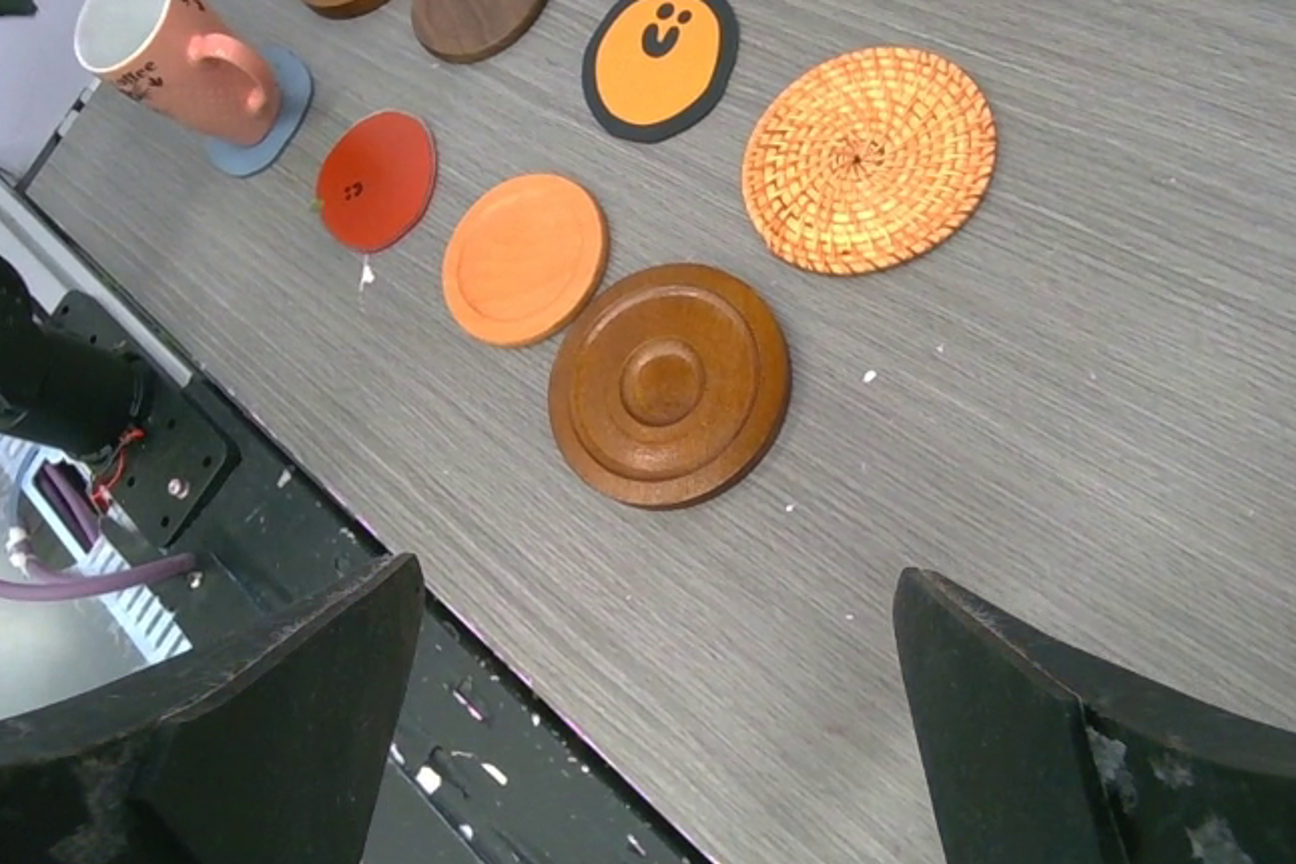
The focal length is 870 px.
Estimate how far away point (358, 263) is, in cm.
47.0
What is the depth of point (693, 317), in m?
0.375
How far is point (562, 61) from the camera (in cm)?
45.0
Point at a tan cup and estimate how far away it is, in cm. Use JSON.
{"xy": [157, 45], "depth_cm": 43.6}
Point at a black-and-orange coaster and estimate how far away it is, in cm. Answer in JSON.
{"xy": [634, 51], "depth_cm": 43.0}
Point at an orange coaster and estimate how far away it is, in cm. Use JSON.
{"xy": [871, 141], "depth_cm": 36.9}
